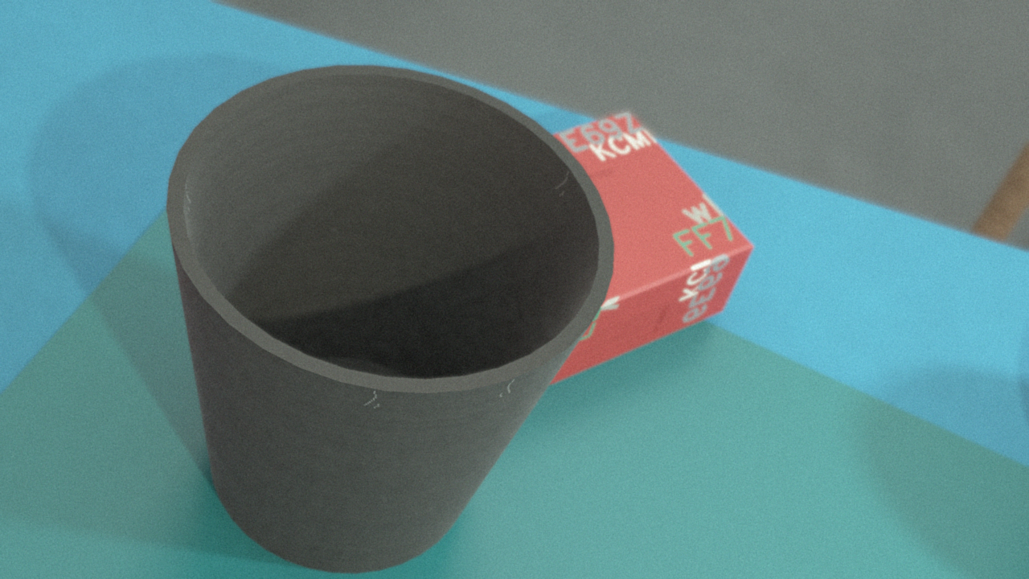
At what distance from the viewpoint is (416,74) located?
0.974ft

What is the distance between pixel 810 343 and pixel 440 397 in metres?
0.165

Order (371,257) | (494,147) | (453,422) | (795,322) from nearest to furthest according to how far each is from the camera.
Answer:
(453,422)
(494,147)
(371,257)
(795,322)

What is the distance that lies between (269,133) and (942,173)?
4.955 ft

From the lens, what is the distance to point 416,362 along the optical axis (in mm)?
338

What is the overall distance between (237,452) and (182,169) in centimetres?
5.6

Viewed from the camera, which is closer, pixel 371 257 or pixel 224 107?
pixel 224 107

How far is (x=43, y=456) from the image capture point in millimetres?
312

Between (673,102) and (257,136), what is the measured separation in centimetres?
141.9

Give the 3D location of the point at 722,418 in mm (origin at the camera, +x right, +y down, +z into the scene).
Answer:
(51, 32, 359)

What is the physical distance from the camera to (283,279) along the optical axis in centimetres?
31.9

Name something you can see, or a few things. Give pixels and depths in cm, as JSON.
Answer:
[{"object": "cup", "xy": [379, 281], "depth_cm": 32.8}]

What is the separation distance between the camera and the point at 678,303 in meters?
0.363

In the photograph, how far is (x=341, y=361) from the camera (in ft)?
1.117

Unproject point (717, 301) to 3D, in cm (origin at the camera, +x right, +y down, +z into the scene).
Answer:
(5.2, 0.3, 37.6)

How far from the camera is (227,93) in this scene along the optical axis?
399 millimetres

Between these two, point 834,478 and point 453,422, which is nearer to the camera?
point 453,422

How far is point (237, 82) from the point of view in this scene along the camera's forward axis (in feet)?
1.322
